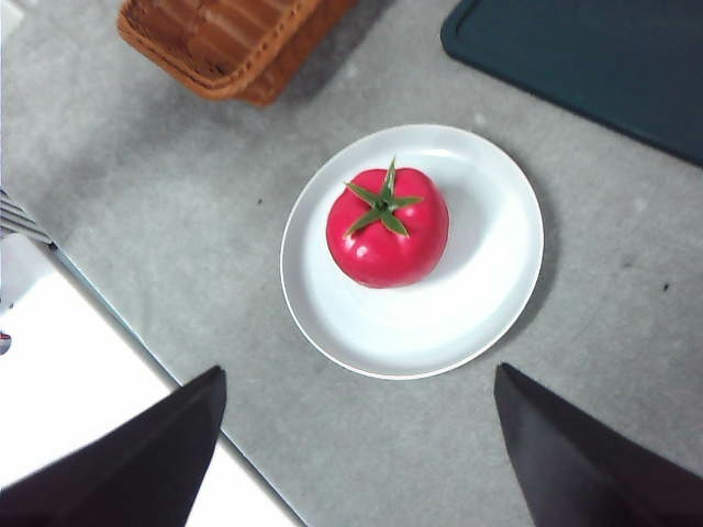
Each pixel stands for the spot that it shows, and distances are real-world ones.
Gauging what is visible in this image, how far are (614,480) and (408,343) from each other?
25.9cm

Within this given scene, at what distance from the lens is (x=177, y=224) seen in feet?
1.439

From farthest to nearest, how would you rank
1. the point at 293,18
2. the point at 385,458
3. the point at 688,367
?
the point at 293,18 > the point at 385,458 > the point at 688,367

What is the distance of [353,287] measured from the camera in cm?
35.9

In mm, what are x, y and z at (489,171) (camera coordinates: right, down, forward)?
(89, -63, 343)

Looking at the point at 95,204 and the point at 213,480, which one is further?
the point at 95,204

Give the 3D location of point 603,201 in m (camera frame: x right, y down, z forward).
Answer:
(0.156, -0.039, 0.319)

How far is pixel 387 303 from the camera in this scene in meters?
0.346

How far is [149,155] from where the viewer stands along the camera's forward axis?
18.76 inches

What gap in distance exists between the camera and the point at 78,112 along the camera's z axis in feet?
1.753

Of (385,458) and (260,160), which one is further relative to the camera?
(260,160)

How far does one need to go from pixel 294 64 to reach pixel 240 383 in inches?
10.65

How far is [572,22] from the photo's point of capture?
0.361m

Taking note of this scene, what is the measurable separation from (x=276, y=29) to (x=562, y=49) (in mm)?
212

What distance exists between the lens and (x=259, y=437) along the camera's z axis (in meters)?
0.352

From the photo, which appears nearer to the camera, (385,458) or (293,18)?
(385,458)

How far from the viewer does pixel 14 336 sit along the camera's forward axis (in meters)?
0.460

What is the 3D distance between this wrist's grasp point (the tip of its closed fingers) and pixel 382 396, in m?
0.216

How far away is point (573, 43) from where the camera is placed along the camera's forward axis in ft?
1.166

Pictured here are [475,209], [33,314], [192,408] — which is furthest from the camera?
[33,314]

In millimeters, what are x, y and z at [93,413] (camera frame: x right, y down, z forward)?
(-216, 123, 404)

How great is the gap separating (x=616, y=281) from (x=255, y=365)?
0.827 feet

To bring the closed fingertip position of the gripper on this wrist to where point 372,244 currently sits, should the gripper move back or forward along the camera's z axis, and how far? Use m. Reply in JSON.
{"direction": "forward", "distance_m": 0.172}

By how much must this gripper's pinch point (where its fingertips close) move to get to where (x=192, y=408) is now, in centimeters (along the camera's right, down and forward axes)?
(-3.5, 0.0, -2.2)

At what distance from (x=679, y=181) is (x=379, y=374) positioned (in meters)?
0.221

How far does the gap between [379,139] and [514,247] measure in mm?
129

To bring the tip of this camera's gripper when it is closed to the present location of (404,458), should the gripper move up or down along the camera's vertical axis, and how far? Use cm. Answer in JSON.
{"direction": "down", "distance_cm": 9.5}
